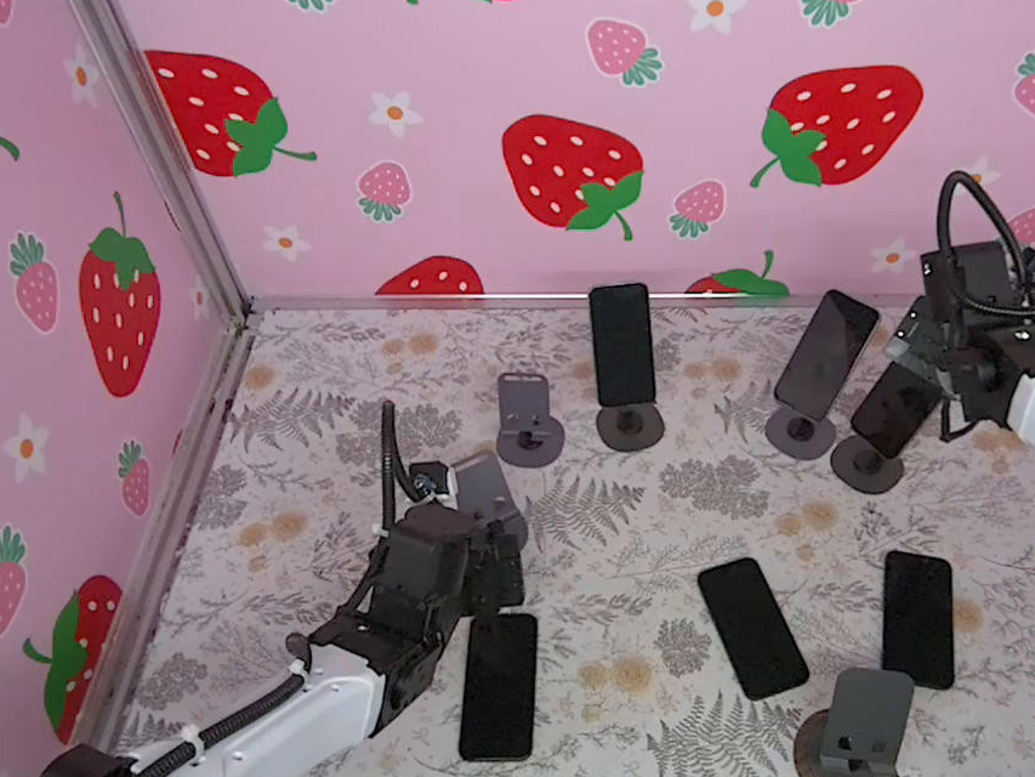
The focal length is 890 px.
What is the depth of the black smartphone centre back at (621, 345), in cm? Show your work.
Edge pixels: (618, 283), (624, 407)
Real size ≈ 14.5 cm
Size in pixels = √((624 - 618)² + (407 - 283)²) = 124 px
Depth = focal length × real size / size in pixels = 890 × 14.5 / 124 = 104.1 cm
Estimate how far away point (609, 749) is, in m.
0.858
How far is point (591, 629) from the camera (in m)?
0.934
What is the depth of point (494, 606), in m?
0.811
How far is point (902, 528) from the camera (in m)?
1.014
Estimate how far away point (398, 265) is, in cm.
123.5
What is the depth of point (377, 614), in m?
0.691
